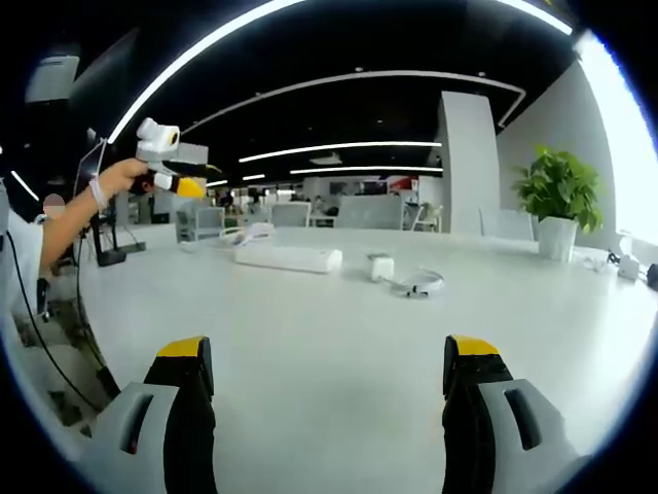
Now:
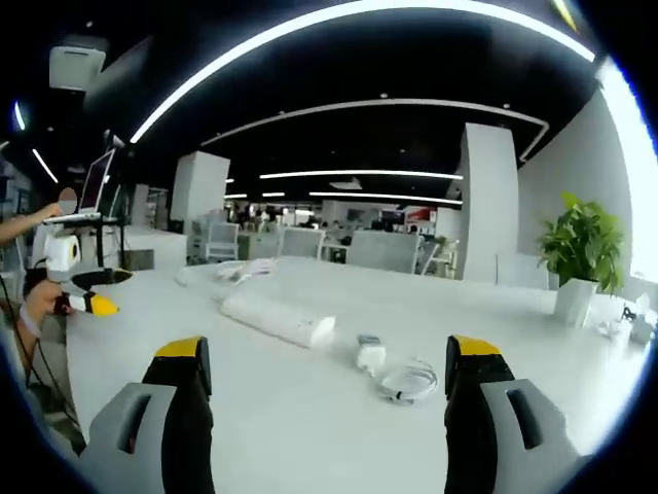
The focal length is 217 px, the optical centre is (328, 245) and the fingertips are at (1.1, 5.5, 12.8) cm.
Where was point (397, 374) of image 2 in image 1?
[409, 276]
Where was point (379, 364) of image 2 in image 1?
[390, 274]
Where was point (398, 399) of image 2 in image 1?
[414, 293]
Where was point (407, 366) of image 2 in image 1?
[416, 273]
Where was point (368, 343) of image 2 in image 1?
[379, 256]
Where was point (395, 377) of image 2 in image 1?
[408, 278]
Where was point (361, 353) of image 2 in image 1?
[373, 265]
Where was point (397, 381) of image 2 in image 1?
[410, 280]
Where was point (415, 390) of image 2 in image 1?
[429, 283]
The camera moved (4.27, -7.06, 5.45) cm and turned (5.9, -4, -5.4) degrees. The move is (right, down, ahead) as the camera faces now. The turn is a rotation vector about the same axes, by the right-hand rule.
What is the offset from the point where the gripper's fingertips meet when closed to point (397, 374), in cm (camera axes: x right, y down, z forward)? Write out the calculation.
Same point in image 1: (409, 276)
Lens distortion: too large to triangulate
Estimated depth ~ 23.0 cm
Right of the camera ~ 8.7 cm
Down from the camera ~ 16.3 cm
Offset = (right, down, depth) - fingertips = (8.7, 16.3, 23.0) - (1.1, 5.5, 12.8) = (7.6, 10.8, 10.2) cm
Between the fingers? no
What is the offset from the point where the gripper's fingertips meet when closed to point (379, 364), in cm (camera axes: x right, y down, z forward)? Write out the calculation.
Same point in image 1: (390, 274)
Lens distortion: too large to triangulate
Estimated depth ~ 24.6 cm
Right of the camera ~ 6.6 cm
Down from the camera ~ 15.5 cm
Offset = (right, down, depth) - fingertips = (6.6, 15.5, 24.6) - (1.1, 5.5, 12.8) = (5.5, 10.0, 11.8) cm
Between the fingers? no
